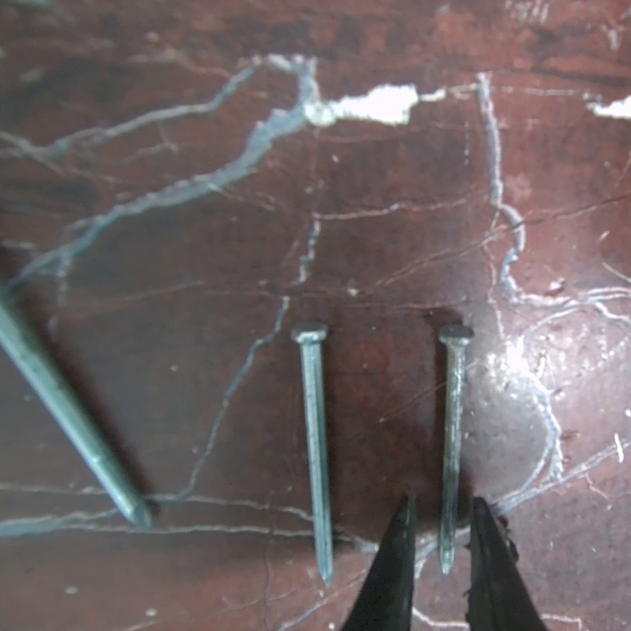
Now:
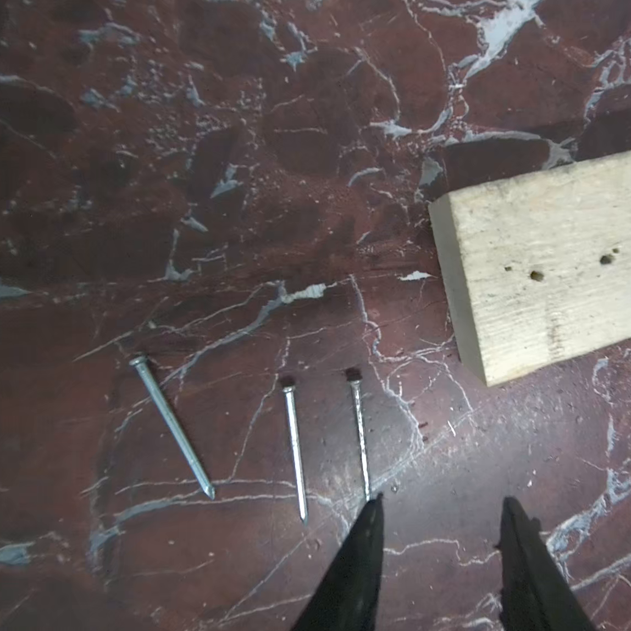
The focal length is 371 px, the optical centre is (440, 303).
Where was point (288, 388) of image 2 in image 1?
[310, 335]
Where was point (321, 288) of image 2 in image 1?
[407, 99]
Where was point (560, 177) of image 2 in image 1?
out of view
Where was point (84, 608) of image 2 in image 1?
out of view
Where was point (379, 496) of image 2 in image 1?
[463, 543]
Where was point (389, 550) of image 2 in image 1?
[467, 626]
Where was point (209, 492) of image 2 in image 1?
[137, 515]
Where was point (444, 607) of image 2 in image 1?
out of view
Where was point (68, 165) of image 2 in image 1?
out of view
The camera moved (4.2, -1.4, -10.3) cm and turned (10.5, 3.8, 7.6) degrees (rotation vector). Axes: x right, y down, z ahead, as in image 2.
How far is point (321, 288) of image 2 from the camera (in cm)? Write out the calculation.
Match in image 1: (407, 99)
Lens distortion: small, but non-square pixels can throw off triangulation
Estimated depth ≈ 17.8 cm
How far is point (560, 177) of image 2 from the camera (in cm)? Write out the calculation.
Match in image 1: out of view, so can't triangulate
Estimated depth ≈ 16.0 cm
